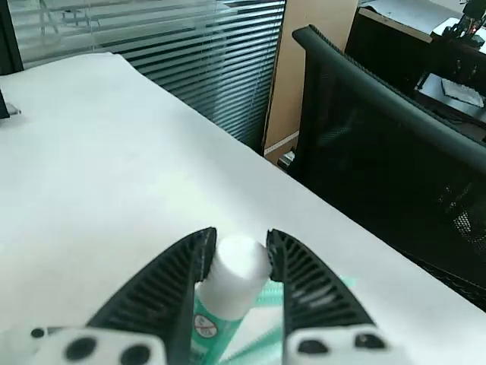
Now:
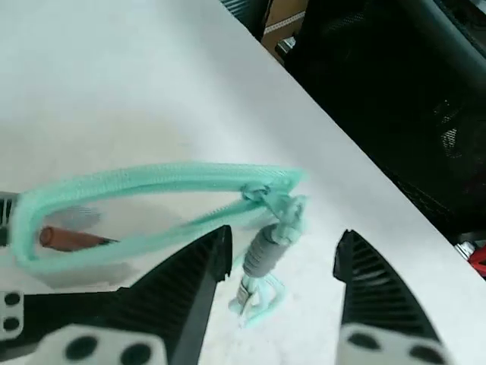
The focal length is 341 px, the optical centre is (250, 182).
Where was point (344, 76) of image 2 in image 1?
[345, 178]
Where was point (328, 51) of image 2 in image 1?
[326, 159]
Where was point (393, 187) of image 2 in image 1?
[421, 280]
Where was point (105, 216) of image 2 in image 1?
hidden
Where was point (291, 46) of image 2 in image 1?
[291, 158]
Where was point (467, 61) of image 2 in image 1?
[457, 147]
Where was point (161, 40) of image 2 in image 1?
[174, 167]
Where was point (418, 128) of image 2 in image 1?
[430, 217]
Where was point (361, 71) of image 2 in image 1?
[360, 172]
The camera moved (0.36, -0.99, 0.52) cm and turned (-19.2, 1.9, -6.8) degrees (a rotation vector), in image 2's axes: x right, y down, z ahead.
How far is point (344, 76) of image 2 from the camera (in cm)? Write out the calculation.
In image 1: (345, 178)
Lens distortion: small
With the camera's turn undone = (345, 178) rotated by (19.2, -1.9, 6.8) degrees = (345, 71)
Disparity in y = 71 - 76 = -5 px, too small to triangulate
Estimated depth: about 52.4 cm
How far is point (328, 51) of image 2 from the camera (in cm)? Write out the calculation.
In image 1: (326, 159)
Lens distortion: small
With the camera's turn undone = (326, 159) rotated by (19.2, -1.9, 6.8) degrees = (329, 47)
Disparity in y = 47 - 51 = -4 px, too small to triangulate
Estimated depth: about 53.3 cm
